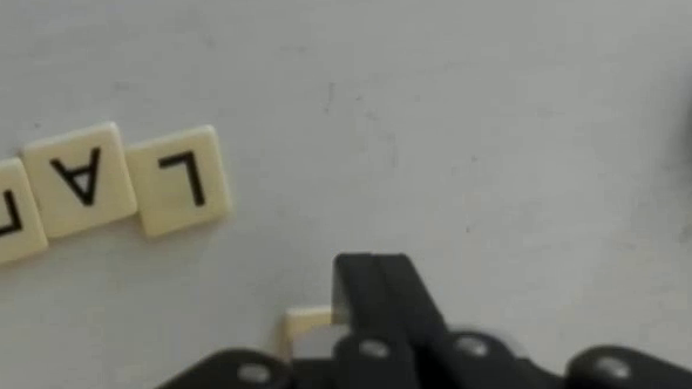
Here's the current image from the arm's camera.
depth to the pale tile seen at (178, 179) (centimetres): 17
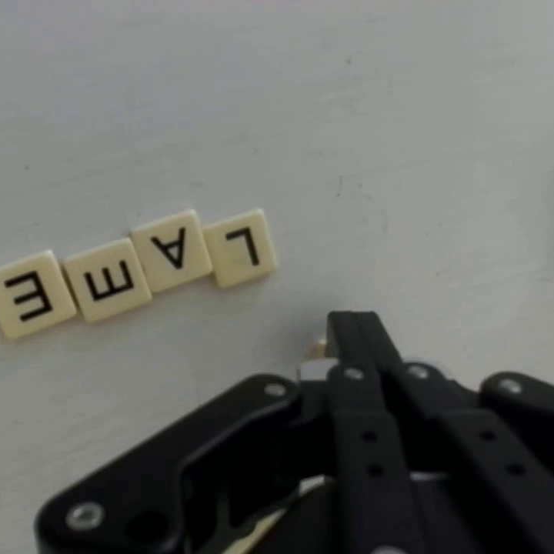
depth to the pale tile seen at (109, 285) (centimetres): 15
